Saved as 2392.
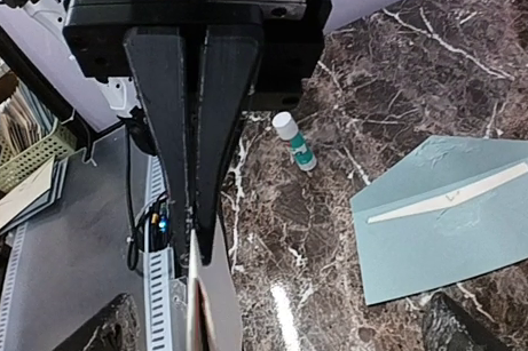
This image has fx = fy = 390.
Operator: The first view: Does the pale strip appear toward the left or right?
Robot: Right
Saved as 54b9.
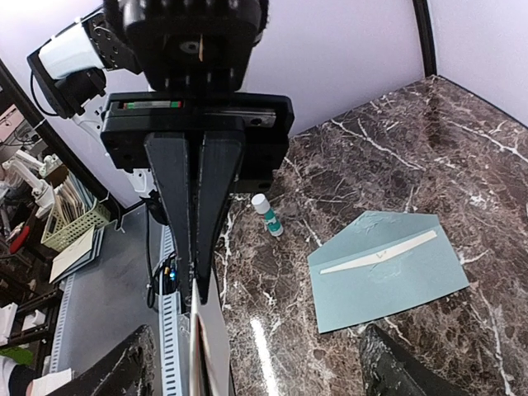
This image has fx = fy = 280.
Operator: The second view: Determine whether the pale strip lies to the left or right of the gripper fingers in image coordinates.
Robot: Right
